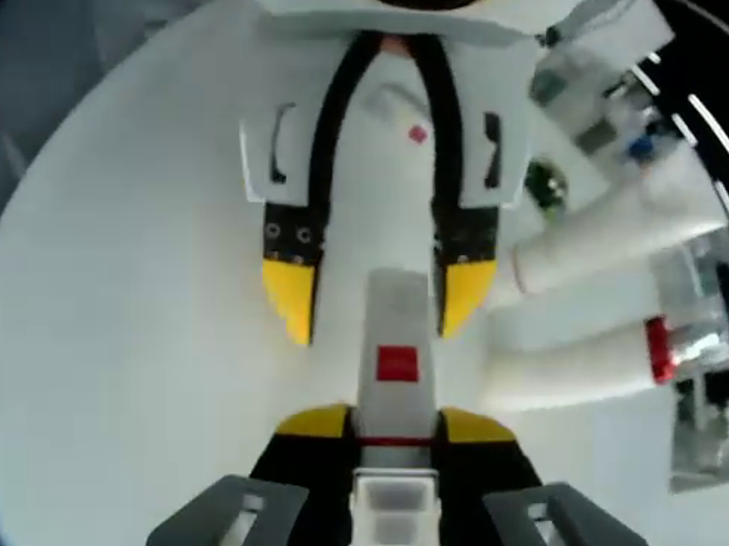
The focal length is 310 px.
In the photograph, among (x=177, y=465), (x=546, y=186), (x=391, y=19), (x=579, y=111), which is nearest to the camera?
(x=391, y=19)

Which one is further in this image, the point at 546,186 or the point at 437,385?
the point at 546,186

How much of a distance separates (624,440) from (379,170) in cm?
48.9

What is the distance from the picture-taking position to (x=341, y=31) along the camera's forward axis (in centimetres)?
6.9

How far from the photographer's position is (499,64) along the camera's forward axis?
0.242 ft

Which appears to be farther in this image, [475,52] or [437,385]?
[437,385]

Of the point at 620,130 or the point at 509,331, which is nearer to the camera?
the point at 509,331

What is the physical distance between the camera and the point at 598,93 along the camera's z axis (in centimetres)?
213.9

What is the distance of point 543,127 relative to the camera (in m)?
0.497

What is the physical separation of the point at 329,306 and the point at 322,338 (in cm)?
1.9

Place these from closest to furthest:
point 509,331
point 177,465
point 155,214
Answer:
point 177,465
point 155,214
point 509,331

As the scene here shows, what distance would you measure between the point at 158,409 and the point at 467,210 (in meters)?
0.154

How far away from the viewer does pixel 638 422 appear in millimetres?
328

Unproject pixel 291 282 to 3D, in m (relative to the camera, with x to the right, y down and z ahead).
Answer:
(-0.027, 0.004, 0.116)

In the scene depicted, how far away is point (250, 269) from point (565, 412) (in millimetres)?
297

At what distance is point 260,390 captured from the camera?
136 millimetres

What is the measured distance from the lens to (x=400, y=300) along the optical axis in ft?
0.438

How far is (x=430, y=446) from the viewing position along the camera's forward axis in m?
0.088

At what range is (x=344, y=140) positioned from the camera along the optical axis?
21.8cm

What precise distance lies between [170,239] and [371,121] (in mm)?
183

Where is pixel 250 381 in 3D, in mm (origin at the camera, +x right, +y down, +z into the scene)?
(-55, 51, 136)

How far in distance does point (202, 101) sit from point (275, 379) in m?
0.185

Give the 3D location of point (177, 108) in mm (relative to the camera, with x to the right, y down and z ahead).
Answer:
(-128, -107, 161)
